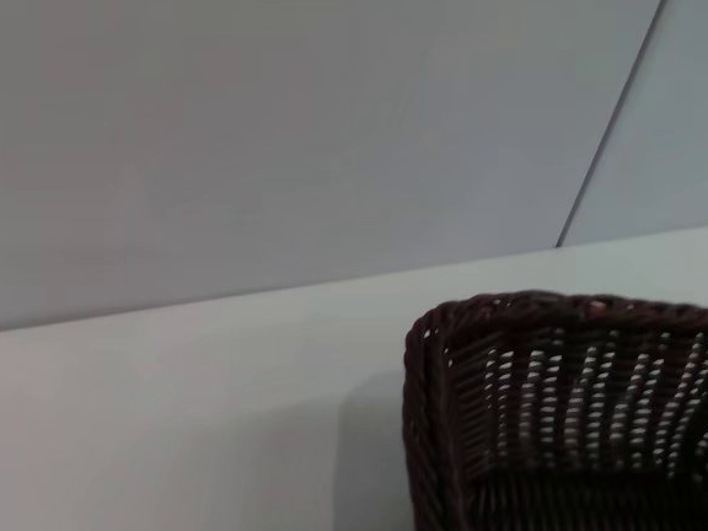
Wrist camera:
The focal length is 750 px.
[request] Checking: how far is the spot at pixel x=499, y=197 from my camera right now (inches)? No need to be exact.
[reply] Around 19 inches
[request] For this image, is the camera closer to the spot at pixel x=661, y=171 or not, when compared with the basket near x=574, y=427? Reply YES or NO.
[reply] NO
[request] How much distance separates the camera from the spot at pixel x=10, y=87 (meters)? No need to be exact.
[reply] Around 0.33 meters
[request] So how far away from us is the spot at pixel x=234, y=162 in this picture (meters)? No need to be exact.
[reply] Around 0.39 meters
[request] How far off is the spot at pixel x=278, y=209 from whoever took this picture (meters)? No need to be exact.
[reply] Around 0.43 meters
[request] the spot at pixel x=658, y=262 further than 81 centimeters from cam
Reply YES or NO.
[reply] NO
